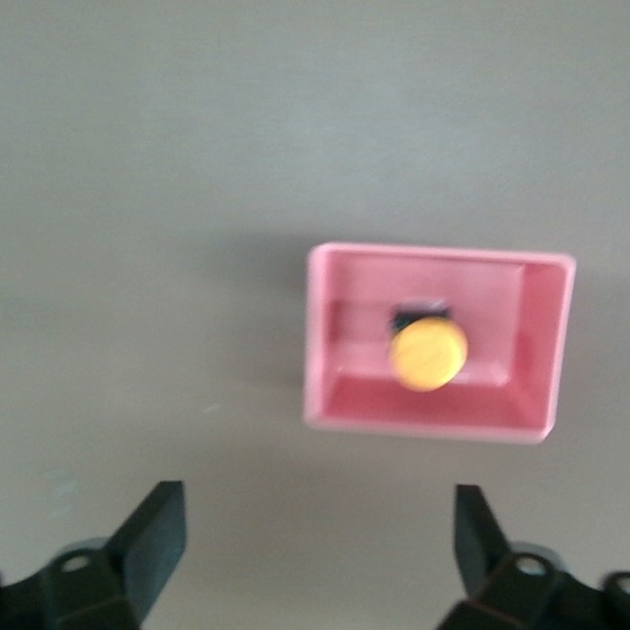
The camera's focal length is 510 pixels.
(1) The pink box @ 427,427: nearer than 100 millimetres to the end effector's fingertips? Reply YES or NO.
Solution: NO
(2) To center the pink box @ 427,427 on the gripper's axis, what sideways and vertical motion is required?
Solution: right 55 millimetres and down 25 millimetres
